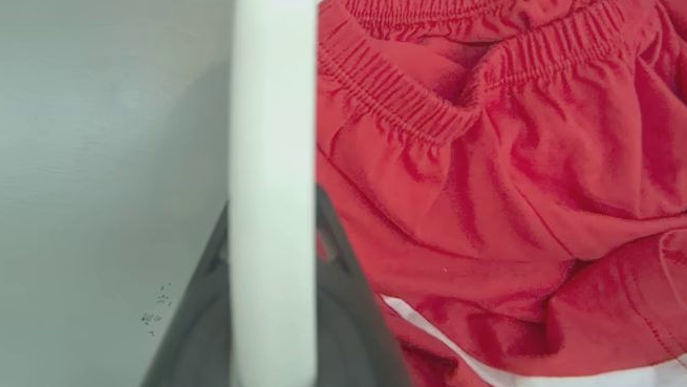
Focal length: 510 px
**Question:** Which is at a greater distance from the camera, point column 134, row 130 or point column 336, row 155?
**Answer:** It would be point column 134, row 130.

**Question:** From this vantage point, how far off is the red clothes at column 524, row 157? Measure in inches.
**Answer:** Approximately 8.0 inches.

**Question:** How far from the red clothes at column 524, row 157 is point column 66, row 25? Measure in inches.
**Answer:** roughly 7.7 inches

